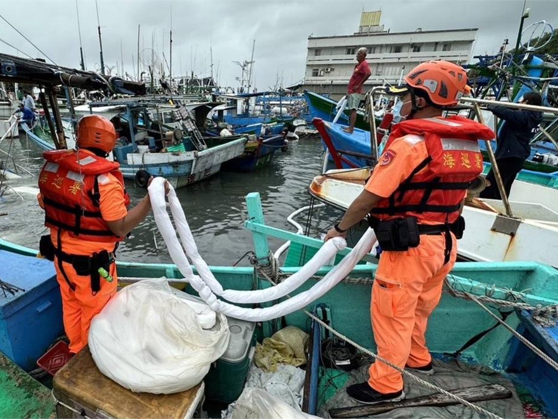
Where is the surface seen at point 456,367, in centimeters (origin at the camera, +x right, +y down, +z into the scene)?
(161, 144, 280)

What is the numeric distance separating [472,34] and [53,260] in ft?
174

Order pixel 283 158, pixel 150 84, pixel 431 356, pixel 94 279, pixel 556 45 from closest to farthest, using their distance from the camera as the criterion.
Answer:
pixel 94 279, pixel 431 356, pixel 150 84, pixel 283 158, pixel 556 45

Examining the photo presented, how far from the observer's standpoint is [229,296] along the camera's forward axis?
7.86 ft

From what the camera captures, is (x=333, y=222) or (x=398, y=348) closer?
(x=398, y=348)

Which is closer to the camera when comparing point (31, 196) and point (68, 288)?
point (68, 288)

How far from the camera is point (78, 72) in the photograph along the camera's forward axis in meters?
2.35

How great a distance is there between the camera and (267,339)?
2.80 meters

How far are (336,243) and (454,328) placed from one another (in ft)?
5.42

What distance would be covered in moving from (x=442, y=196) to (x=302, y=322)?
177cm

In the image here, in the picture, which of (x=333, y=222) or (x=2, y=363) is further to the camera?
(x=333, y=222)

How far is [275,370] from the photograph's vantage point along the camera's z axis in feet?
8.50

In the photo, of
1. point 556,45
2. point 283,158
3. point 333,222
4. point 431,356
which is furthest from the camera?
point 556,45

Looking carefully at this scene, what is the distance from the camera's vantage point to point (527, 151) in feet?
16.5

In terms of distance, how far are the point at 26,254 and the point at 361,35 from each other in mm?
52794

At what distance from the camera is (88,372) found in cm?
185

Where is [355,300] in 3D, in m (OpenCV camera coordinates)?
(0.71, 0.85, 2.86)

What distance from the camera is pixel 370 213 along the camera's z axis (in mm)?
2255

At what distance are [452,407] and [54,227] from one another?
3246mm

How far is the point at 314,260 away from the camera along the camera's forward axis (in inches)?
89.2

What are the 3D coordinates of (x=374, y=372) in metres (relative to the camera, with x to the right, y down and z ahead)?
(0.72, 1.23, 2.31)

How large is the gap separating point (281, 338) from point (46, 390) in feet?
6.07

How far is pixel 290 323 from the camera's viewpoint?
9.97 ft
